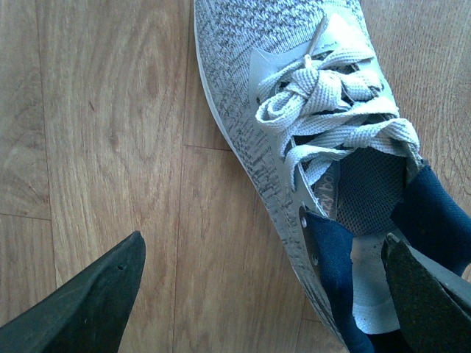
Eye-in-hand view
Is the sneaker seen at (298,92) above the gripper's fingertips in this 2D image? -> yes
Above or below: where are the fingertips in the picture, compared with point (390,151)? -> below
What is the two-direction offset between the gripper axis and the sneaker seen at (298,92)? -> right by 1.4 cm / up by 4.4 cm
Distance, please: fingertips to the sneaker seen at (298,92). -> roughly 5.5 cm
